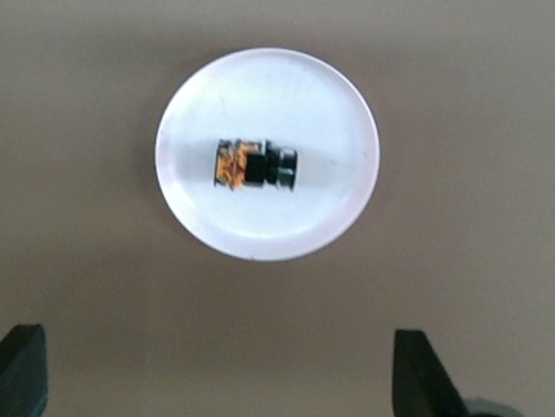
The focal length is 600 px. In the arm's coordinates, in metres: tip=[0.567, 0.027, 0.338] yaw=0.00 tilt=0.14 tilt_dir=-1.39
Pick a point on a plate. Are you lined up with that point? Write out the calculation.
Plate: at (276, 98)
Spot straight below the gripper: (236, 97)
Offset right in the picture ≈ 0.034 m
Offset up in the picture ≈ -0.002 m
Picture right, in the arm's axes = (cos(yaw), sin(yaw)) = (cos(0.00), sin(0.00)) = (1.000, 0.000)
Picture up, in the arm's axes = (-sin(yaw), cos(yaw)) = (0.000, 1.000)
Move = offset right * picture right + offset up * picture up = 0.034 * (1.000, 0.000) + (-0.002) * (0.000, 1.000) = (0.034, -0.002) m
Target = tip + move = (0.567, 0.027) + (0.034, -0.002) = (0.601, 0.025) m
Length of the move = sqrt(0.034^2 + (-0.002)^2) = 0.034 m
Lined up (within 0.02 m)? 0.034 >= 0.02, so no
